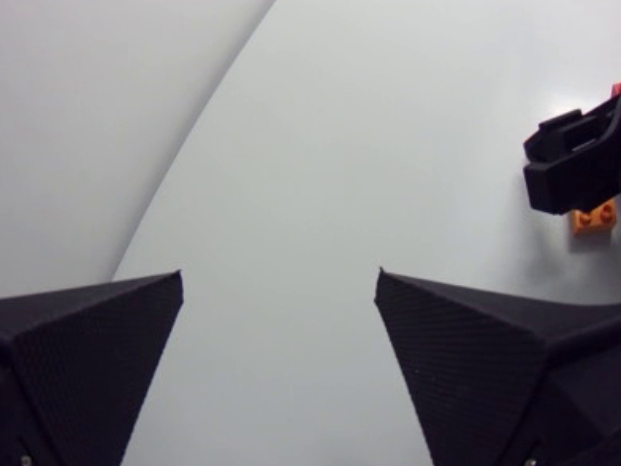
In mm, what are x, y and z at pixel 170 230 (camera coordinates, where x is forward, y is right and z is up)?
(443, -181, 0)

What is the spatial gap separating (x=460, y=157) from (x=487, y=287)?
104 millimetres

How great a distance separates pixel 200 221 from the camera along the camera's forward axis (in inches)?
16.35

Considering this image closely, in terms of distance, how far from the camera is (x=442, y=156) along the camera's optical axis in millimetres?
275

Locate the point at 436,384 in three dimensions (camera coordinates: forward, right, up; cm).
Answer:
(8.2, 3.2, -3.9)

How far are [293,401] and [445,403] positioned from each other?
22.7 centimetres

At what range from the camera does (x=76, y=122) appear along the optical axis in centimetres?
37.9

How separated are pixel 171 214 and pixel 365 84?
0.295 meters

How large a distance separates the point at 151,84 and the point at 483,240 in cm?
45.0

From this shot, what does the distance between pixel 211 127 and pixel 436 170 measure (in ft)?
1.052

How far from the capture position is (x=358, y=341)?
0.268 metres

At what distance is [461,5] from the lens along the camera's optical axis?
301 mm

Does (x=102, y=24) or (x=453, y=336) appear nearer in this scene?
(x=453, y=336)

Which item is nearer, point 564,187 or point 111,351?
point 111,351

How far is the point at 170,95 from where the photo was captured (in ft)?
1.522

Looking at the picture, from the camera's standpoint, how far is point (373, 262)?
0.282 meters

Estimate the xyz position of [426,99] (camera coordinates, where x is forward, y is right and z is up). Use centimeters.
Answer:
(29.7, 10.8, 11.7)

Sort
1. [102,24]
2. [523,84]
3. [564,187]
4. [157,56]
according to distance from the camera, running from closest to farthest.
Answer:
[564,187]
[523,84]
[102,24]
[157,56]

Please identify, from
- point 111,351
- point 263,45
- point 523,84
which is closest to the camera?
point 111,351

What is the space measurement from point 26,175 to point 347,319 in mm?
421

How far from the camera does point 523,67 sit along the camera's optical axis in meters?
0.249

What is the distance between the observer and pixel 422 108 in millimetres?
297

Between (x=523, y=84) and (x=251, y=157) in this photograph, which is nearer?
(x=523, y=84)
